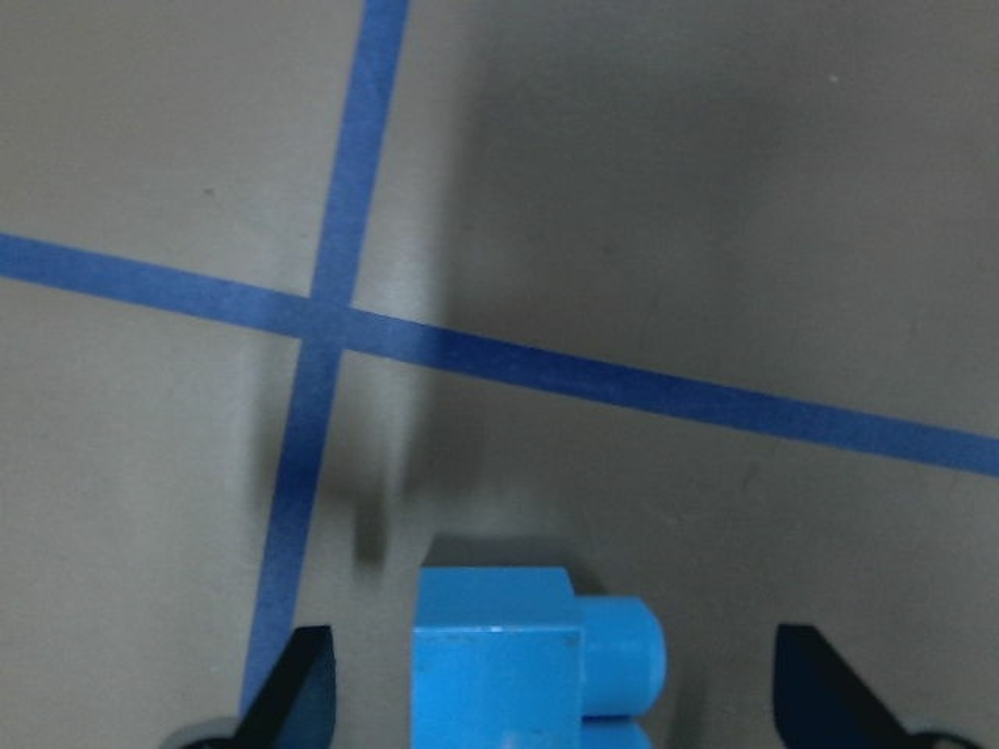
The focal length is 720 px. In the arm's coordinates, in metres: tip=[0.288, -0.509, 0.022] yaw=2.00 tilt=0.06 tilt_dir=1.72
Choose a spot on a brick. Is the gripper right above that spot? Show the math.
Brick: at (498, 656)
Spot straight below the gripper: (559, 636)
Offset right in the picture ≈ -0.014 m
Offset up in the picture ≈ -0.001 m
Picture right, in the arm's axes = (cos(yaw), sin(yaw)) = (cos(2.00), sin(2.00)) = (-0.416, 0.909)
Picture up, in the arm's axes = (-sin(yaw), cos(yaw)) = (-0.909, -0.416)
Move = offset right × picture right + offset up × picture up = -0.014 × (-0.416, 0.909) + (-0.001) × (-0.909, -0.416) = (0.007, -0.012) m
New position = tip + move = (0.288, -0.509) + (0.007, -0.012) = (0.295, -0.521) m
Length of the move = √(0.007² + (-0.012)²) = 0.014 m
Lined up (within 0.02 m)? 0.014 < 0.02, so yes
